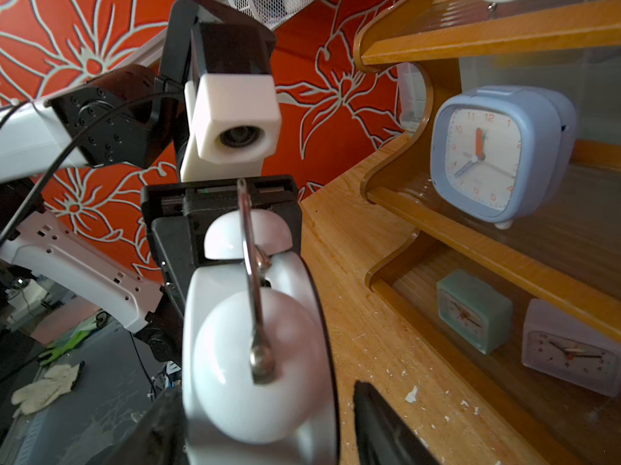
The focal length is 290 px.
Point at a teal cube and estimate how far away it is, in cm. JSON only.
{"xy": [473, 308], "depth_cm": 28.0}
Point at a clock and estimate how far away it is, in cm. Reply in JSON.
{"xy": [504, 131], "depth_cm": 20.2}
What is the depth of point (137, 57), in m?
0.540
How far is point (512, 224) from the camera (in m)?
0.240
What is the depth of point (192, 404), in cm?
7.9
